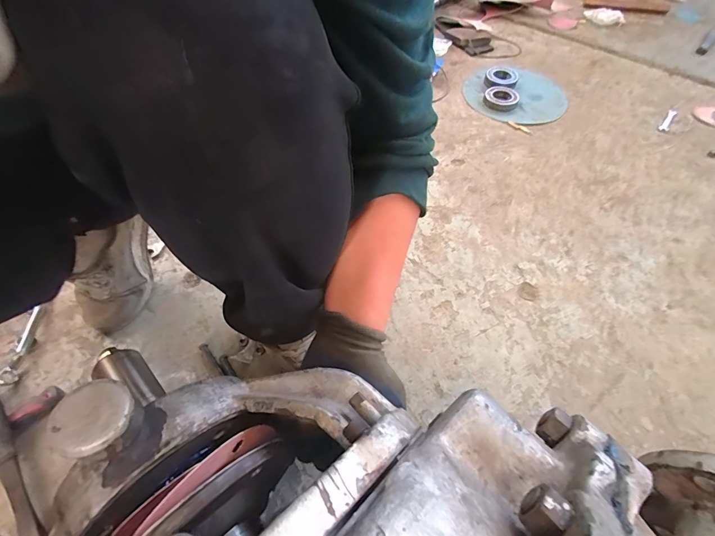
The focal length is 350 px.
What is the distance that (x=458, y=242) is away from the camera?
2.412ft

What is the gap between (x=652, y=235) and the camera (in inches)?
30.08

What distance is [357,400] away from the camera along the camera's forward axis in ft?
0.89

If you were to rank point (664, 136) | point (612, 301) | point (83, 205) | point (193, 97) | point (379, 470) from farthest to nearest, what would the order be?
point (664, 136), point (612, 301), point (83, 205), point (379, 470), point (193, 97)

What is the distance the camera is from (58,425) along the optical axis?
20.0 centimetres

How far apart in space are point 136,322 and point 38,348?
0.526 feet

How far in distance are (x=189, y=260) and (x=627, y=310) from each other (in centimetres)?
74.6

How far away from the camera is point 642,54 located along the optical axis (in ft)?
3.71

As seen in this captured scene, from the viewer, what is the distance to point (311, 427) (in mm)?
364

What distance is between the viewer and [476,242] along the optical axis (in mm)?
741

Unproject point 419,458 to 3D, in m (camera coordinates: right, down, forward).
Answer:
(0.035, 0.108, 0.201)

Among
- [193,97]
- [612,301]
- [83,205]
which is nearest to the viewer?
[193,97]

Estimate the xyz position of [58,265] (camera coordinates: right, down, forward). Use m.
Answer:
(-0.416, -0.004, 0.491)

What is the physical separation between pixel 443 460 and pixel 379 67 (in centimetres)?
26.0

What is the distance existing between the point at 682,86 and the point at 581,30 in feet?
1.36

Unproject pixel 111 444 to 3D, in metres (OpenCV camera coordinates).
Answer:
(-0.142, 0.102, 0.204)

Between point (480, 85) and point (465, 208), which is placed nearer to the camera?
point (465, 208)

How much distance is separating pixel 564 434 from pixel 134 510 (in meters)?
0.32

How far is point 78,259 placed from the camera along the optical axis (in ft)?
1.75

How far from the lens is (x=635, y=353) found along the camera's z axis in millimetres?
613

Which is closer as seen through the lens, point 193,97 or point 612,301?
point 193,97

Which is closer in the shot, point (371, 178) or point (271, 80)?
point (271, 80)

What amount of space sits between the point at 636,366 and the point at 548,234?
29.2 cm
